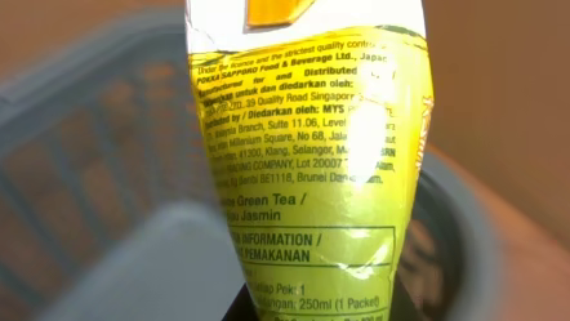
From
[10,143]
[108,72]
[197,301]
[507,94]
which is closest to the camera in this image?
[10,143]

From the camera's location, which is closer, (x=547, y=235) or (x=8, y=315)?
(x=8, y=315)

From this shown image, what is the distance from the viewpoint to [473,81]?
57.9cm

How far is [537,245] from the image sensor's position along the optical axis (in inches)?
23.52

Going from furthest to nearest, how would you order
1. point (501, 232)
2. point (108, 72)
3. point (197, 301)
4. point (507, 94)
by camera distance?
1. point (501, 232)
2. point (507, 94)
3. point (197, 301)
4. point (108, 72)

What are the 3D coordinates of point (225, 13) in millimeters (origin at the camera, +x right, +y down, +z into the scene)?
(-9, -23, 66)

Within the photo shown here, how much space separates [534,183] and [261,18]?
659mm

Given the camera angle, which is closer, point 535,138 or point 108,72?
point 108,72

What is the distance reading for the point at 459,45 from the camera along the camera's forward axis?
56.5 centimetres

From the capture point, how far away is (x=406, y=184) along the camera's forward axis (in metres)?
0.061

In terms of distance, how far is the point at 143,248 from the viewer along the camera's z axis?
46.5 cm

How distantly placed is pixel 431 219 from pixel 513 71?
230 mm

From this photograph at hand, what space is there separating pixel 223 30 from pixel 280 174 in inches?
0.97

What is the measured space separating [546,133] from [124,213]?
21.15 inches

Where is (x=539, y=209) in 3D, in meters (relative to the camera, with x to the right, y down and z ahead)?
(0.389, 0.075, 0.615)

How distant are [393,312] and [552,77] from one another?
55.4 cm

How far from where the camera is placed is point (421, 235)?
0.570 metres

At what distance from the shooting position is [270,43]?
6.2cm

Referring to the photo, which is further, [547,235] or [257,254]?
[547,235]

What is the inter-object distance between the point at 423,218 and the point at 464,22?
0.902ft

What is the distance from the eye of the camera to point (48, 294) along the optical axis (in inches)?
16.29

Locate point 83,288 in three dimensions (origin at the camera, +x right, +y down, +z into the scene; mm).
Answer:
(-199, 126, 433)

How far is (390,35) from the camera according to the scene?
0.059m
